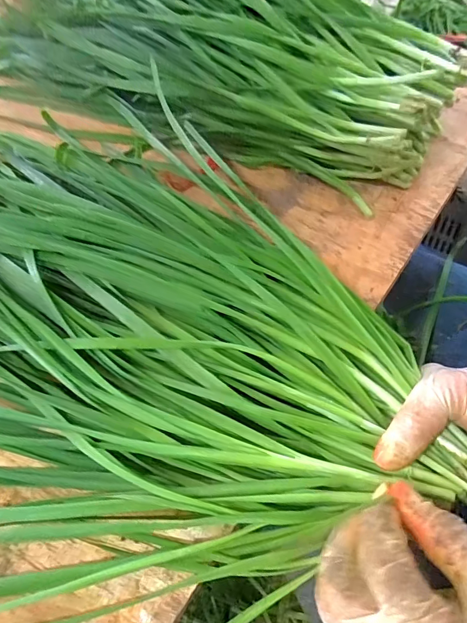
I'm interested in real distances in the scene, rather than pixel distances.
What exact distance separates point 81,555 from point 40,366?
0.116 meters

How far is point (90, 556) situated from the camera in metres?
0.243

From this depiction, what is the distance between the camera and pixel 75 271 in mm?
312

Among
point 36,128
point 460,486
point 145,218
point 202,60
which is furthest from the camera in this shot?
point 36,128

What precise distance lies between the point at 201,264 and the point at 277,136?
13.3cm

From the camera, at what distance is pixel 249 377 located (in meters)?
0.243

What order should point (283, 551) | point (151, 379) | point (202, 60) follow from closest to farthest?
point (283, 551), point (151, 379), point (202, 60)

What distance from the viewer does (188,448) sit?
22.5 centimetres

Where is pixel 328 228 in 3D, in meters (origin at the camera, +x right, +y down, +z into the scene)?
(0.076, -0.062, 0.331)

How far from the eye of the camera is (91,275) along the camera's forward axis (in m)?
0.307

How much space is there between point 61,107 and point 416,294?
378 mm

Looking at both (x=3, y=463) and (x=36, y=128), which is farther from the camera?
(x=36, y=128)

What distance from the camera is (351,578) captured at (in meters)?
0.154

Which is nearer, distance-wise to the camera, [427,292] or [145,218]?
[145,218]

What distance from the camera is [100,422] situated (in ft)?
0.825

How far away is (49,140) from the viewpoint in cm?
42.8

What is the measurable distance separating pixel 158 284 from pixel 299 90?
17.0 centimetres

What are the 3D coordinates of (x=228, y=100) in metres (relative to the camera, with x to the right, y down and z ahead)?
(0.000, -0.157, 0.347)

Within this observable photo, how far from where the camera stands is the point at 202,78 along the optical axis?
0.363 m

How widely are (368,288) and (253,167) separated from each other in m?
0.150

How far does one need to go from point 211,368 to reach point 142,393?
4.4 centimetres

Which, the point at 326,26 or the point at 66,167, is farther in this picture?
the point at 66,167

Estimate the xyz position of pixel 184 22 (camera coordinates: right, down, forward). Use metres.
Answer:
(-0.032, -0.211, 0.354)
